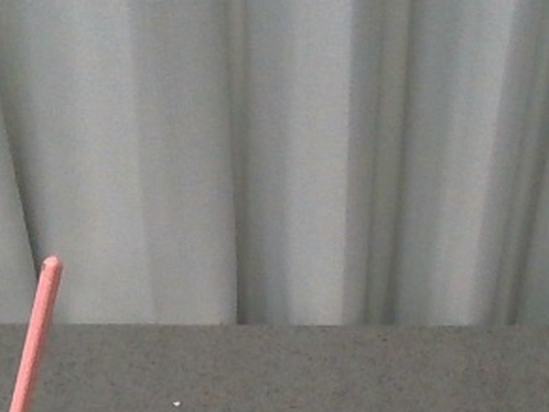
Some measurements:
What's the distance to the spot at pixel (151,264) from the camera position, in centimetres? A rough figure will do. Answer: 62
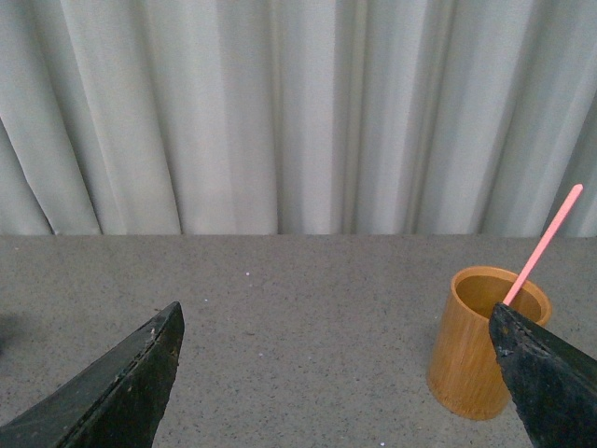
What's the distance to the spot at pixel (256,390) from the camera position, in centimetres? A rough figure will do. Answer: 39
